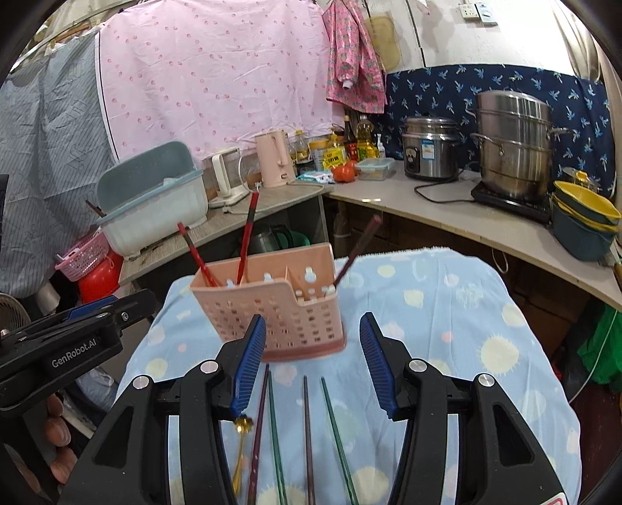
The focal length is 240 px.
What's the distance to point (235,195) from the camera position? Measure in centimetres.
90.9 cm
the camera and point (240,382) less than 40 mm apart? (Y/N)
N
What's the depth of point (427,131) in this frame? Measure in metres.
0.747 m
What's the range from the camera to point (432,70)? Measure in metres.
0.753 m
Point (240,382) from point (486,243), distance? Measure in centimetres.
60.1 cm
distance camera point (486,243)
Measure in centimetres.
47.1 cm
